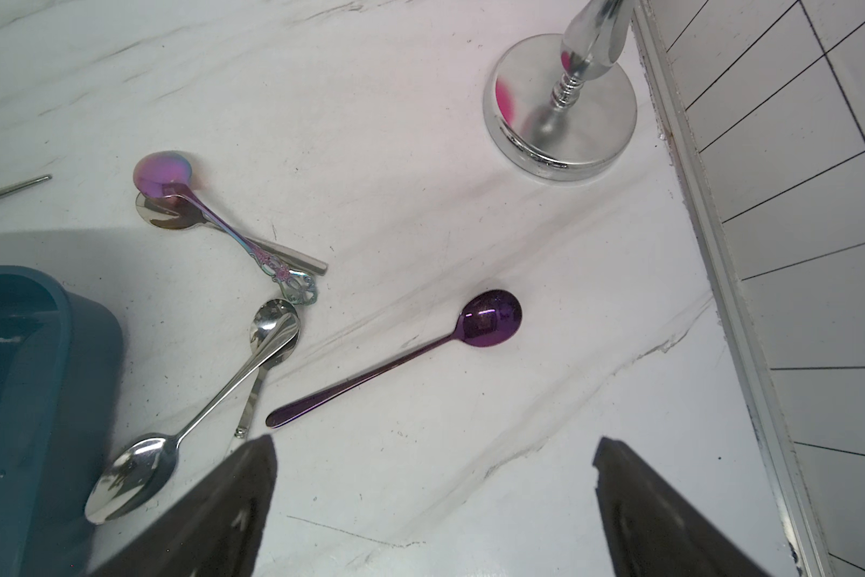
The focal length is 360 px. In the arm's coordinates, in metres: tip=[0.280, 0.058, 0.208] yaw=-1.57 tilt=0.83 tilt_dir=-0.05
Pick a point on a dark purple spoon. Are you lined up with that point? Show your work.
Dark purple spoon: at (490, 317)
Where the gripper would land if it went straight down: (421, 421)
Gap right in the image ≈ 0.051 m
Gap up in the image ≈ 0.071 m
Image right, in the arm's axes = (cos(yaw), sin(yaw)) = (cos(-1.57), sin(-1.57)) = (0.001, -1.000)
Image up, in the arm's axes = (-sin(yaw), cos(yaw)) = (1.000, 0.001)
Move = gap right * image right + gap up * image up = 0.051 * (0.001, -1.000) + 0.071 * (1.000, 0.001) = (0.071, -0.051) m
New position = tip + move = (0.280, 0.058) + (0.071, -0.051) = (0.351, 0.007) m
Length of the move = sqrt(0.071^2 + (-0.051)^2) = 0.087 m
Lined up (within 0.02 m)? 0.087 >= 0.02, so no
